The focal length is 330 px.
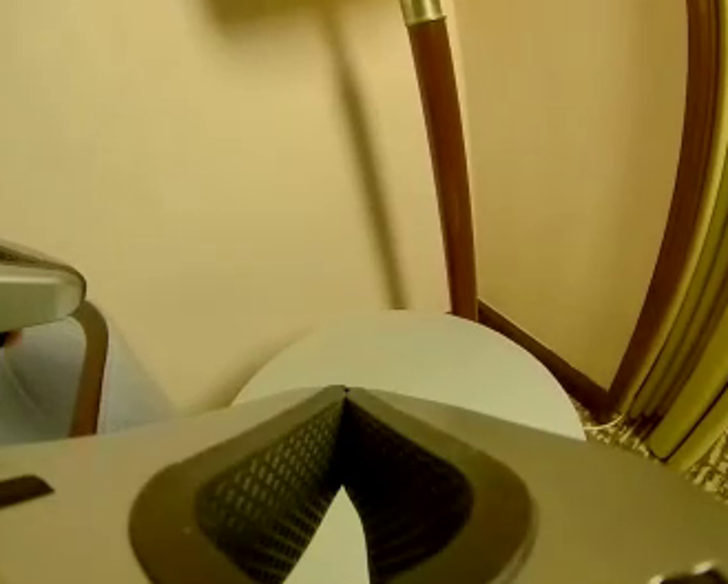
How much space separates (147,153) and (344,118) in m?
0.433

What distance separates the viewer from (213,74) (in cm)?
51.1

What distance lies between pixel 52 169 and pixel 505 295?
1.272 m

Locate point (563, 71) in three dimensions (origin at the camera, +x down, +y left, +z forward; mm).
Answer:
(-424, -419, 528)

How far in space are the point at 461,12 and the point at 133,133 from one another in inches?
32.24

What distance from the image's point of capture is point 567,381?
3.209 feet

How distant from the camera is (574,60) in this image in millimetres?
492

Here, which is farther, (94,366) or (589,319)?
(589,319)

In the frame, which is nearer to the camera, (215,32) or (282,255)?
(215,32)

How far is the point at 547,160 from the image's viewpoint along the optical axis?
27.11 inches

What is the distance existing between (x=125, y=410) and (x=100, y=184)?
428 mm

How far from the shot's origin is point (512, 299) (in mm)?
1074

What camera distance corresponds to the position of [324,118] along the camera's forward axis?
0.659m

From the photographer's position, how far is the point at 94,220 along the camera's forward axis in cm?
55.5

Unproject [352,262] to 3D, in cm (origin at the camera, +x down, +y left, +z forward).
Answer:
(-8.0, 3.0, 91.0)

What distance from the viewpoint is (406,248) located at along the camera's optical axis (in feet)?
3.193

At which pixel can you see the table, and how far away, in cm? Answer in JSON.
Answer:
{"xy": [441, 355], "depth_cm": 52.6}

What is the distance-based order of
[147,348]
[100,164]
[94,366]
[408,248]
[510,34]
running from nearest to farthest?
[94,366], [100,164], [510,34], [147,348], [408,248]
